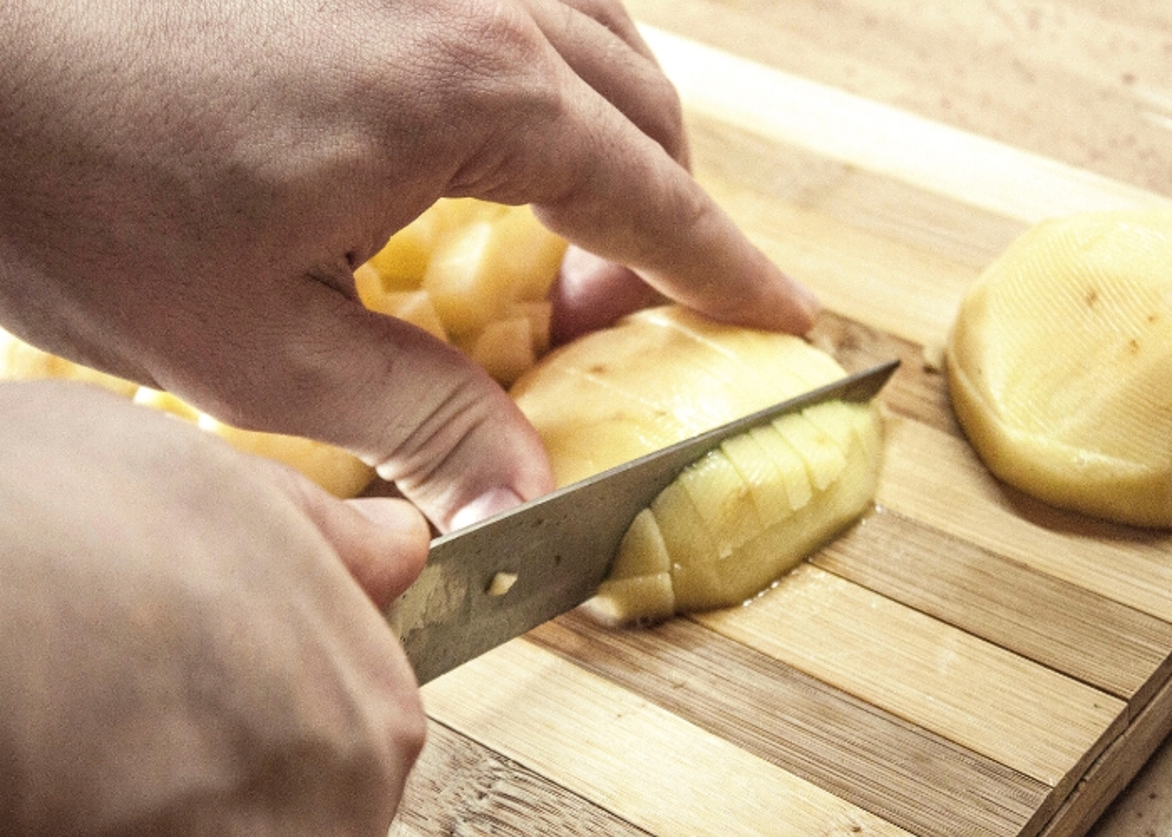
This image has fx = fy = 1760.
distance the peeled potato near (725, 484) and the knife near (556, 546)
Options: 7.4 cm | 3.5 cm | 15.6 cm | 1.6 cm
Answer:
3.5 cm
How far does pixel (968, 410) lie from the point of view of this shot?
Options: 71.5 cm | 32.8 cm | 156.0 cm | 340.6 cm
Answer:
32.8 cm
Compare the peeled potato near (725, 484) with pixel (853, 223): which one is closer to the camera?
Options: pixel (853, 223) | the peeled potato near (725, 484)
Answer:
the peeled potato near (725, 484)
